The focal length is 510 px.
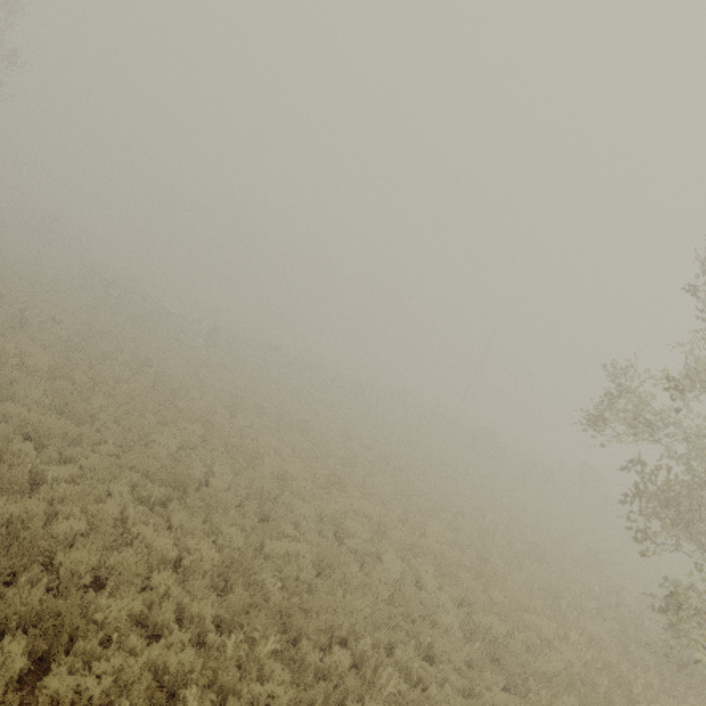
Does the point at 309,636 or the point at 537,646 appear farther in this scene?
the point at 537,646

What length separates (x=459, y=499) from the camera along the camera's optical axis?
19.7 meters

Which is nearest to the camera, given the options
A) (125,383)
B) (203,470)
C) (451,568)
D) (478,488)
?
(203,470)

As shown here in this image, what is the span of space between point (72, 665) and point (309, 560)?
5086 mm

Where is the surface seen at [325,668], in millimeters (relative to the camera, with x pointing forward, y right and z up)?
(7137, -403, -4516)

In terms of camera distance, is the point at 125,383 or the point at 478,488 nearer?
the point at 125,383

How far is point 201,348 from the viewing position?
28.7 m

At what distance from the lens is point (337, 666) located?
740cm

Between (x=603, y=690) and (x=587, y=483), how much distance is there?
2726cm

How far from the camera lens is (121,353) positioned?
21132 mm

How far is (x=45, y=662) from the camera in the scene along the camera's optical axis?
5.52 meters

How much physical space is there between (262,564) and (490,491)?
659 inches

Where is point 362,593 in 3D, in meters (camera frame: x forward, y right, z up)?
(9.29, 0.15, -4.45)

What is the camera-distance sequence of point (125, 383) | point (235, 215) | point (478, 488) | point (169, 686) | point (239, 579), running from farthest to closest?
point (235, 215) > point (478, 488) > point (125, 383) > point (239, 579) > point (169, 686)

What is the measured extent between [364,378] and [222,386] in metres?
23.3

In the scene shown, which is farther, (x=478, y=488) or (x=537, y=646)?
(x=478, y=488)

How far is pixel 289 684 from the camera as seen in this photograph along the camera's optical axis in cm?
648

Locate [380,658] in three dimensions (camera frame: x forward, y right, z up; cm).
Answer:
(709, 37, -432)

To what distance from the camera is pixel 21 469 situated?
802cm

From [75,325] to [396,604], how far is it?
56.9ft

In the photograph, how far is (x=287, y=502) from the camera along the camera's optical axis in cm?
1194

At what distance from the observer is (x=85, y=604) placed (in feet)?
20.6
